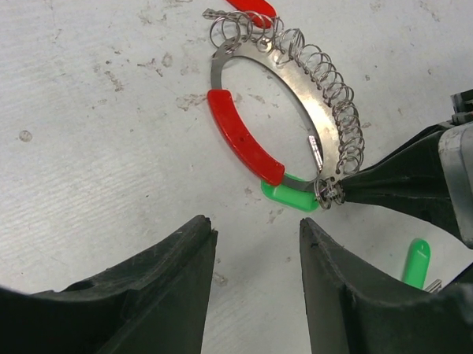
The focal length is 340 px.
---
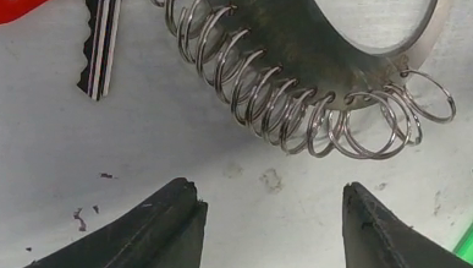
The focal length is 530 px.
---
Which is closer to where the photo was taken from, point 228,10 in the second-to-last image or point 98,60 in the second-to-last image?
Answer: Point 98,60 in the second-to-last image.
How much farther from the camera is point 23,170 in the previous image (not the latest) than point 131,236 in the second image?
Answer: 0.104 m.
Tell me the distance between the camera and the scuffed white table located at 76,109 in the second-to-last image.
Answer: Roughly 0.220 m.
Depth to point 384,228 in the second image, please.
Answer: Roughly 0.100 m.
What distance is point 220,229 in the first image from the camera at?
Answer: Roughly 0.231 m.
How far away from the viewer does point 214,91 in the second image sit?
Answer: Roughly 0.156 m.
